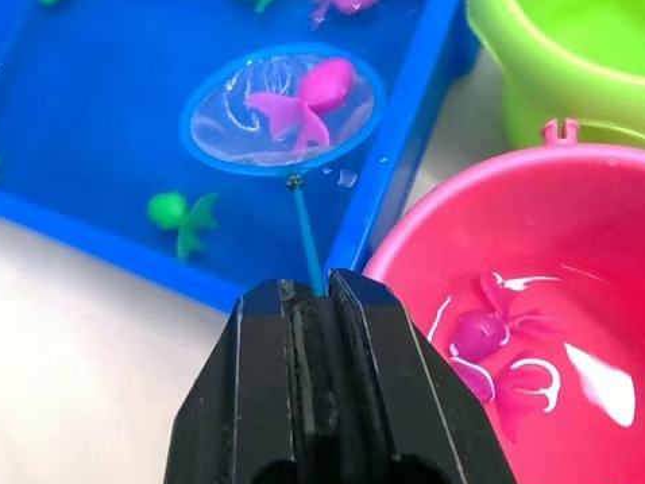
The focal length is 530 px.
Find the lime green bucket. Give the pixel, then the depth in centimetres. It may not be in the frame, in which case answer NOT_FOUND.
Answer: (610, 28), 23.4 cm
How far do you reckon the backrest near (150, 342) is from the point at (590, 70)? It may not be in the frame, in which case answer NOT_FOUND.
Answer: NOT_FOUND
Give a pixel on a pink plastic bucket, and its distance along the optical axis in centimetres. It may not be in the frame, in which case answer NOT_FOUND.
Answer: (610, 217), 16.2 cm
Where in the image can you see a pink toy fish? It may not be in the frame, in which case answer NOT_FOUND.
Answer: (306, 96)
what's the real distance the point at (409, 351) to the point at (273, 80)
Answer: About 16.4 cm.
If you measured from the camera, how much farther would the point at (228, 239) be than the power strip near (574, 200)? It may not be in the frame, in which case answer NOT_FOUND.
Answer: NOT_FOUND
